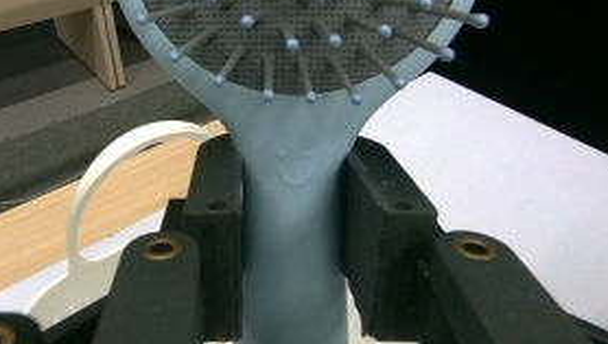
From the viewpoint of this photo, the hairbrush at 300,18 is 0.079 m away.
The white basket at 84,285 and the spot at pixel 370,178 are 0.175 m apart.
Comparing the white basket at 84,285 and the spot at pixel 370,178, the smaller distance from the camera belongs to the spot at pixel 370,178.
The spot at pixel 405,218 has a depth from the camera of 0.077 m.
The distance separating the spot at pixel 482,172 and the hairbrush at 300,18 is roughly 0.392 m.
In this image, the depth of the spot at pixel 285,323 is roughly 0.094 m.
Along the camera's viewing axis, the spot at pixel 138,115 is 1.606 m out.
Relative to the camera, the spot at pixel 482,172 sits at a depth of 0.438 m.
